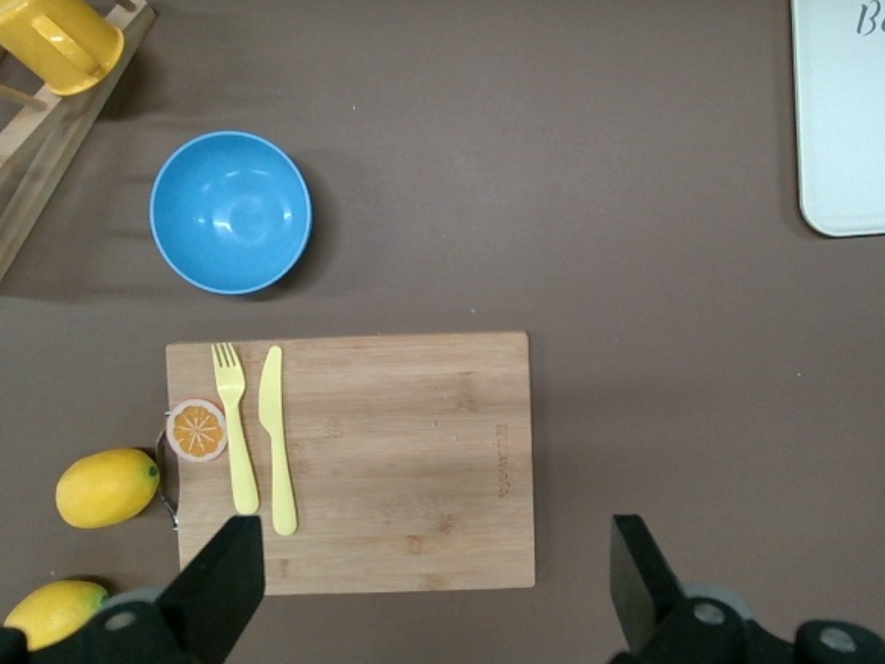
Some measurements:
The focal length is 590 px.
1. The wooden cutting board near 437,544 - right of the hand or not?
no
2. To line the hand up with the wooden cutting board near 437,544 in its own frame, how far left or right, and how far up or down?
left: 2.5 cm / down: 19.1 cm
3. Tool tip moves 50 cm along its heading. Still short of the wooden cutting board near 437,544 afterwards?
no
